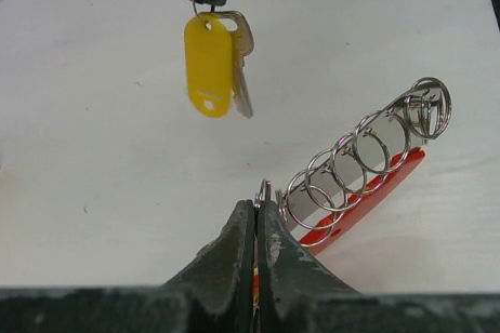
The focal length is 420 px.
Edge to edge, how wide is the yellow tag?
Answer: About 1.9 centimeters.
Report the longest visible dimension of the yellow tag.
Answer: About 4.3 centimeters.
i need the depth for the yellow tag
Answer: About 16.5 centimeters.
